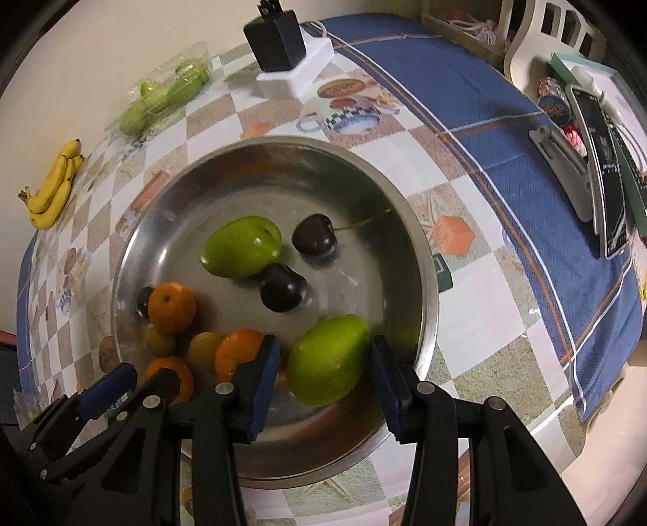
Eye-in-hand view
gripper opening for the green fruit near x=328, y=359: 5.2 centimeters
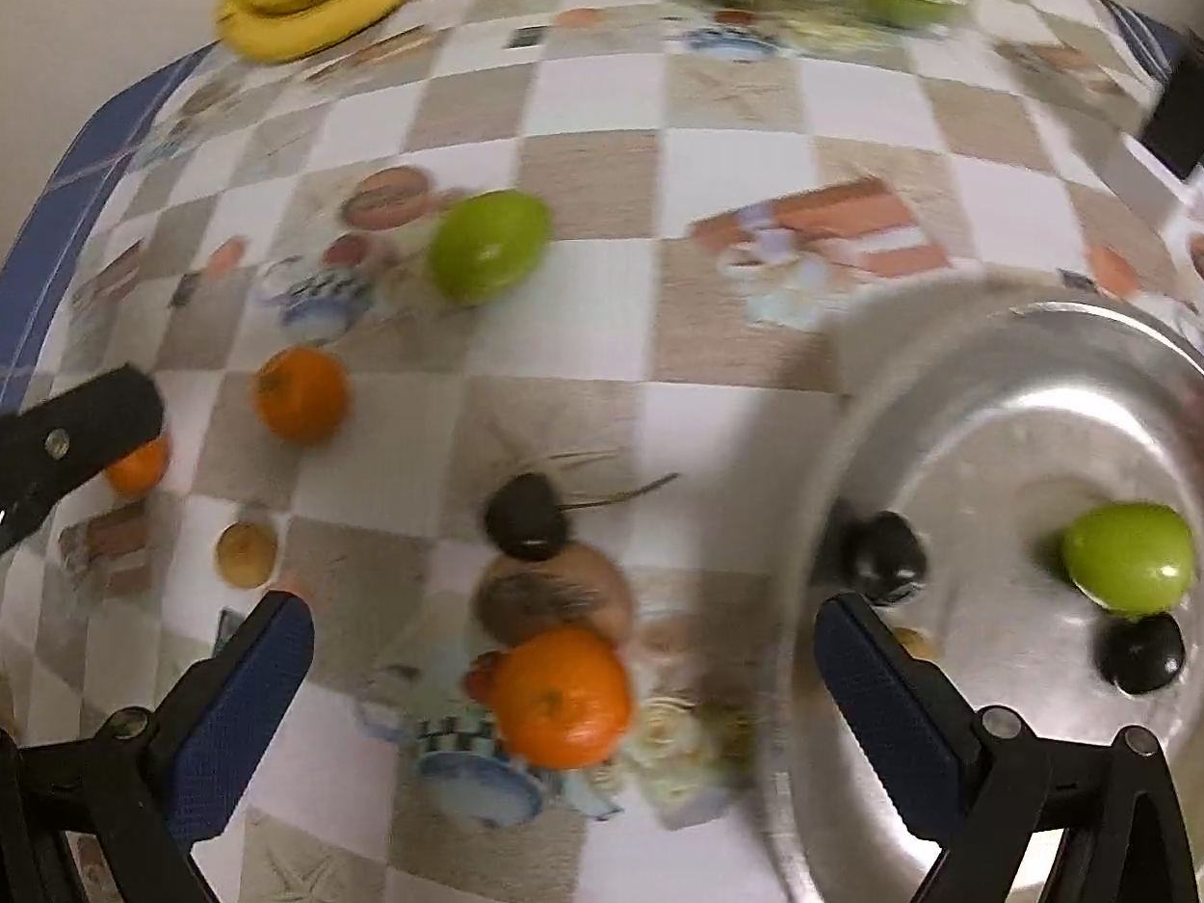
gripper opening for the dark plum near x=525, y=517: 2.4 centimeters
